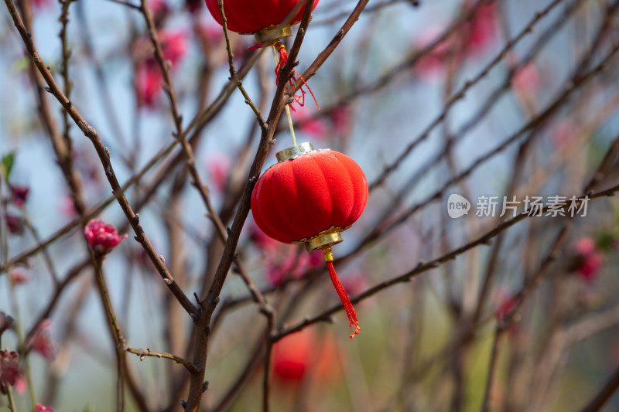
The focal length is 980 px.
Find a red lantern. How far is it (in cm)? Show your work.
Location: (312, 203)
Edge pixels: (292, 148), (357, 331)
Apparent size = sqrt((357 - 292)**2 + (331 - 148)**2) = 194 px
Real size ~ 8.1 cm
Distance = focal length * real size / apparent size = 980 * 8.1 / 194 = 40.9 cm
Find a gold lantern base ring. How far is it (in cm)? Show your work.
Location: (271, 35)
Edge pixels: (241, 33), (292, 28)
Apparent size = sqrt((292 - 241)**2 + (33 - 28)**2) = 51 px
Real size ~ 2.2 cm
Distance = focal length * real size / apparent size = 980 * 2.2 / 51 = 42.3 cm
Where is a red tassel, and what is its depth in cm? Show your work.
Location: (342, 293)
Edge pixels: (324, 248), (357, 333)
Apparent size = sqrt((357 - 324)**2 + (333 - 248)**2) = 91 px
Real size ~ 4.0 cm
Distance = focal length * real size / apparent size = 980 * 4.0 / 91 = 43.1 cm
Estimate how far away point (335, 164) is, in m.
0.41
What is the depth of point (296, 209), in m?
0.40
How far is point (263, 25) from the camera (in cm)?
42.1
